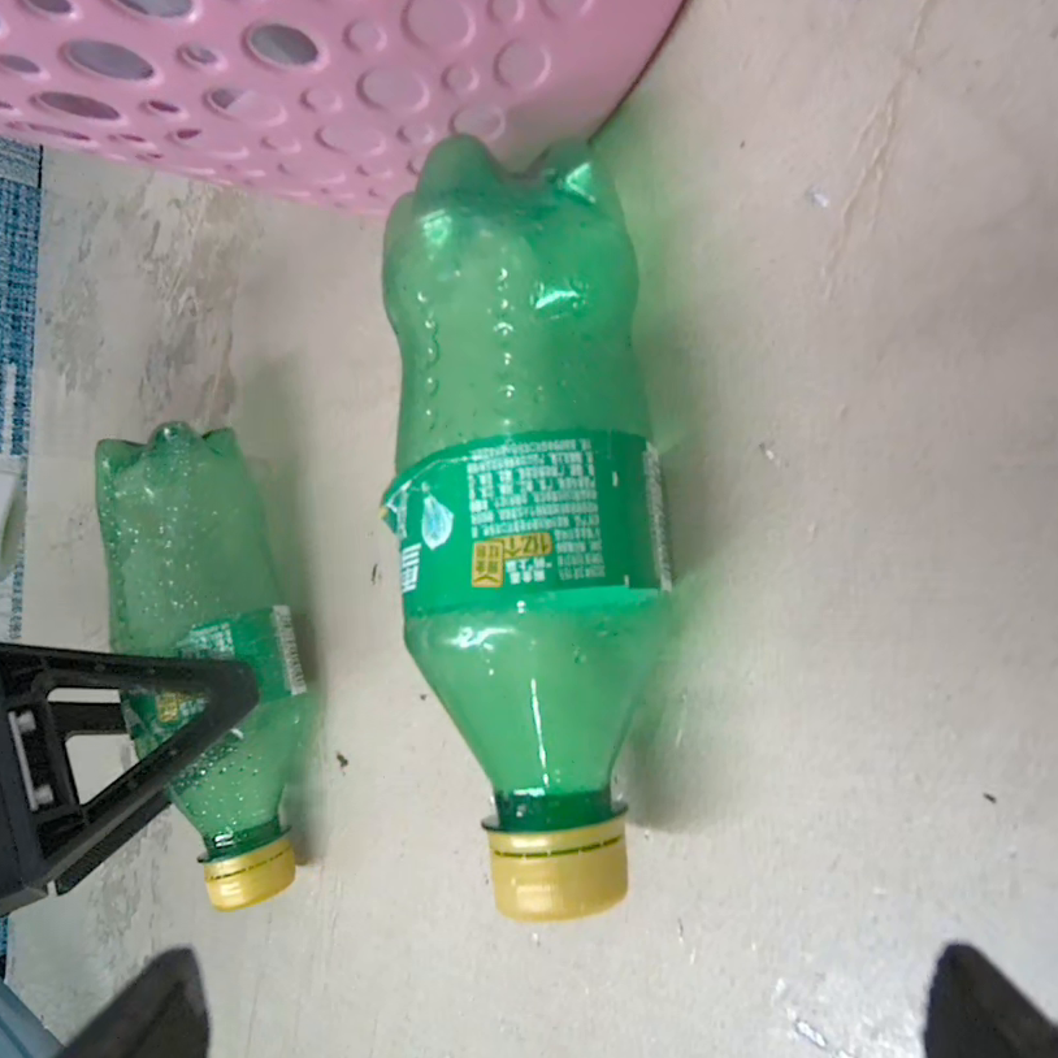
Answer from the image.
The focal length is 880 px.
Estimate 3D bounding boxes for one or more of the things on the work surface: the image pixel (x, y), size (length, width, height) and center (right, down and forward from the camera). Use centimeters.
- green plastic bottle: [524, 507], [15.3, 4.1, 6.2], [1.0, -0.1, 19.8] cm

